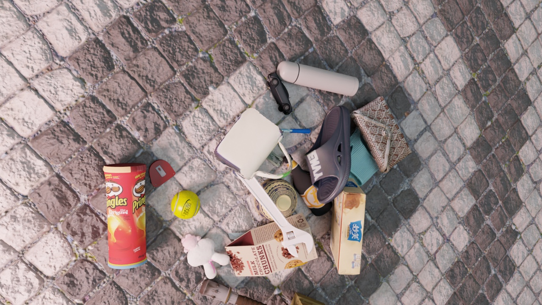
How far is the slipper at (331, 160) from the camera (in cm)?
97.3
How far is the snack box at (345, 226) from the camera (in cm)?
99.1
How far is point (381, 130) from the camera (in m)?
1.019
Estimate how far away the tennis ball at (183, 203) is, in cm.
89.2
